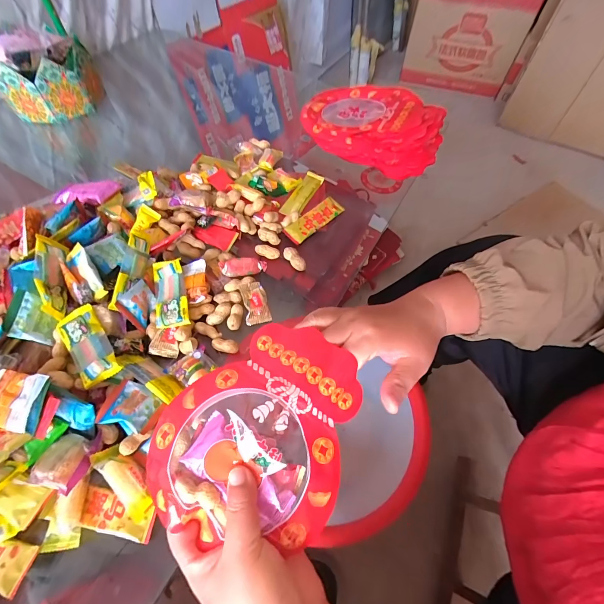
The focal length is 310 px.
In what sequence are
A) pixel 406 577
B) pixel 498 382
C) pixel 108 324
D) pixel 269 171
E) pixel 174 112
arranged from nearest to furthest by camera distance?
pixel 108 324
pixel 498 382
pixel 269 171
pixel 406 577
pixel 174 112

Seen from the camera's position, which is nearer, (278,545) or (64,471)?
(278,545)

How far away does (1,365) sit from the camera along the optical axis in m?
0.306

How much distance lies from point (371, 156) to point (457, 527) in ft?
2.509

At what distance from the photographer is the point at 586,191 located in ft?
3.759

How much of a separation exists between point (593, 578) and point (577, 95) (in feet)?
4.838

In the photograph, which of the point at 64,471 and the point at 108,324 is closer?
the point at 64,471

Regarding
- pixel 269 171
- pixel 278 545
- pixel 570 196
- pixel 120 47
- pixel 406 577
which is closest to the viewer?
pixel 278 545

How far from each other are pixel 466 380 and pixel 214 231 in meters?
0.704

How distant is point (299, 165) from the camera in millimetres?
1041

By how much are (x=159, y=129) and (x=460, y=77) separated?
45.58 inches

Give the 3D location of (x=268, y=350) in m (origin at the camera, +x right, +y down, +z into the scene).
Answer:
(-0.031, 0.044, 0.288)

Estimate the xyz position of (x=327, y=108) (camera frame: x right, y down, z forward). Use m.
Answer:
(0.046, -0.344, 0.560)

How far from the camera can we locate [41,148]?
70.3 centimetres

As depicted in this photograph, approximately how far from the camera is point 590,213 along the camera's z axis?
3.770ft

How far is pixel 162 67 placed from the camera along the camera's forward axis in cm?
88.9

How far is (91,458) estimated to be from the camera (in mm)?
289

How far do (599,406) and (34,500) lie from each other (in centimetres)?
49.8

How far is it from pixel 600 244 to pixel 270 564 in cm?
40.2

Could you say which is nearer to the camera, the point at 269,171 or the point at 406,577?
the point at 269,171

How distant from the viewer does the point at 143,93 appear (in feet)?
2.876

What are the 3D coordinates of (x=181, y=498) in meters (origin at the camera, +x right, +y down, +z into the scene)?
(-0.089, 0.145, 0.232)

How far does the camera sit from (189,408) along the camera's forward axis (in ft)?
0.860
